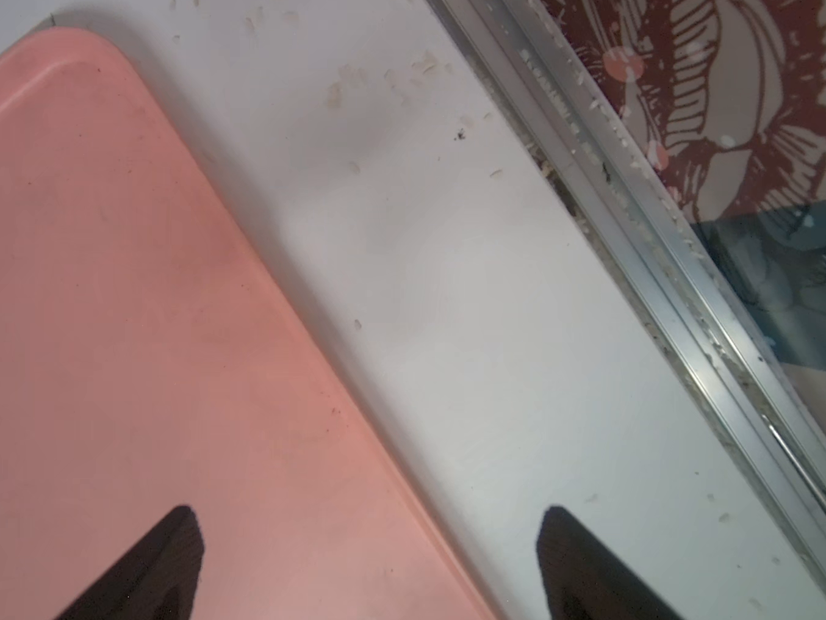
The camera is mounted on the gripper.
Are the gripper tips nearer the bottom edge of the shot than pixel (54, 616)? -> no
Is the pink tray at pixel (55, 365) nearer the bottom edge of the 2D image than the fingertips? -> no
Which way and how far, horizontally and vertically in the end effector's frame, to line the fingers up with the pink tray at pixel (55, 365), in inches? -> left 5.6, down 0.9
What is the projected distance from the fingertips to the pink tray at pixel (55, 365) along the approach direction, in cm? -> 9.0
